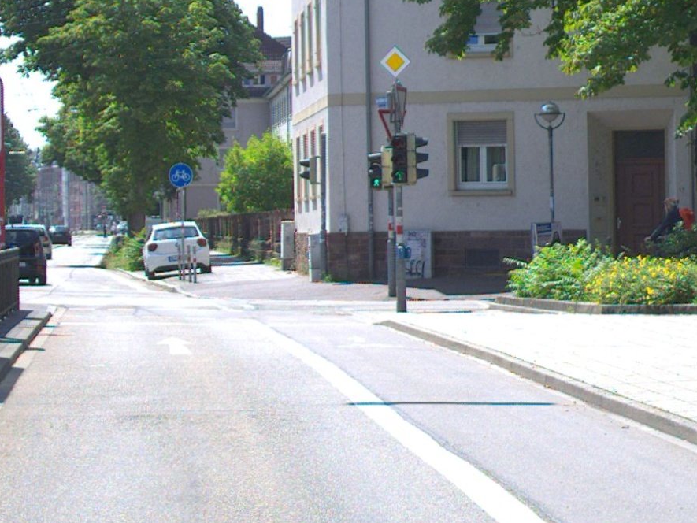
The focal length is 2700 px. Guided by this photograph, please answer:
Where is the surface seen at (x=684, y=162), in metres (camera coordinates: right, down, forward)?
(7.29, -2.12, 58.24)

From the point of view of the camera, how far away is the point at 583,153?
192ft

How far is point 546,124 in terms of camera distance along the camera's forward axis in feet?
192

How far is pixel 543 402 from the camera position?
72.7 feet

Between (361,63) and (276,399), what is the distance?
38.0m

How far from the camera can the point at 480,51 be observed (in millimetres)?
59184

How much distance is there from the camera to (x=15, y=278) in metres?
32.9

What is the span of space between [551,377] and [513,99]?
110 feet

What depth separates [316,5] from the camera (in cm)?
7116

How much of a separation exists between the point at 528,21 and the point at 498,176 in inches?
254

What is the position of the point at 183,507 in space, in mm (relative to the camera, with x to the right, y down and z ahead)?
(-872, 1290, 14311)

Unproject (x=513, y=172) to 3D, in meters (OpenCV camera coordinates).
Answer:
(3.62, -1.96, 59.27)

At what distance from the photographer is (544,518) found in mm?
13853

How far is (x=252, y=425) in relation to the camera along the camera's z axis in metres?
19.7

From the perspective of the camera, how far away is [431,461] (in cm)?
1690
